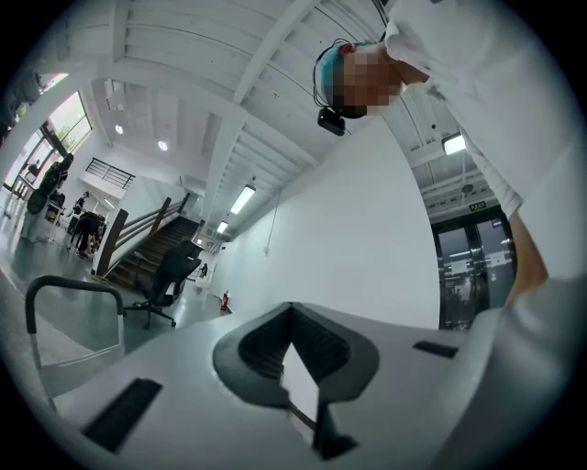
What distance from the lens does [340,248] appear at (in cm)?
102.4

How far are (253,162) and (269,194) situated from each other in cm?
79.8

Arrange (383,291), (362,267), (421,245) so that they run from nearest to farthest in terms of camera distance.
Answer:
(421,245) < (383,291) < (362,267)

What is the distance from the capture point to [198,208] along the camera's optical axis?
218.22 inches

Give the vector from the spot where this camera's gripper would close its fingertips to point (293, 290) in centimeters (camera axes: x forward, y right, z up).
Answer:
(116.0, -0.7, -47.3)

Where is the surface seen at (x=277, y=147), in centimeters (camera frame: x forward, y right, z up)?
(178.3, -23.5, 126.6)

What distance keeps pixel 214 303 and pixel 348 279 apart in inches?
136.31

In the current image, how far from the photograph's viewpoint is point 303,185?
188.0cm

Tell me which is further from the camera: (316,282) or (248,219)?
(248,219)

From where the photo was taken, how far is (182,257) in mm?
1188

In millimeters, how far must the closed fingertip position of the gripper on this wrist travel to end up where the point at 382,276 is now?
797

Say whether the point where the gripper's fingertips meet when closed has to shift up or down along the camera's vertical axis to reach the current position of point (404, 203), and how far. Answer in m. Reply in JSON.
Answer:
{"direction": "up", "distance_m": 0.256}

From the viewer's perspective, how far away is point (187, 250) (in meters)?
1.204

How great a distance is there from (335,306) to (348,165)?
1.293 meters

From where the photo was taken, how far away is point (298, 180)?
2.067 m

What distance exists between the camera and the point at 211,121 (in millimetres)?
2634

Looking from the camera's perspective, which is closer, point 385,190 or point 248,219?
point 385,190

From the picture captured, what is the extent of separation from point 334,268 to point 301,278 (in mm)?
377

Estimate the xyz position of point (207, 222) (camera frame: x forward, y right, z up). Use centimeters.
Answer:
(403.5, -277.1, 41.8)

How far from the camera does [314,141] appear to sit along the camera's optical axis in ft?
5.260

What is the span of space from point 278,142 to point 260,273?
1818mm

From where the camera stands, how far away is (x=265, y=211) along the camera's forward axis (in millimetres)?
2797

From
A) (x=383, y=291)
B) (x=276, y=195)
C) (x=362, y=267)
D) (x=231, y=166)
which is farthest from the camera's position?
(x=276, y=195)

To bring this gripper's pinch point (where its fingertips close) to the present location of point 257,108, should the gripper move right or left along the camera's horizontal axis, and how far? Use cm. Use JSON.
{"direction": "left", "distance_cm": 43.4}

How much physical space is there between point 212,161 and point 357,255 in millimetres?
2359

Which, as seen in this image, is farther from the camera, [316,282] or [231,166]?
[231,166]

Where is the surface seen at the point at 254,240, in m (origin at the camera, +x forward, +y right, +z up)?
(2.702, -0.785, -0.090)
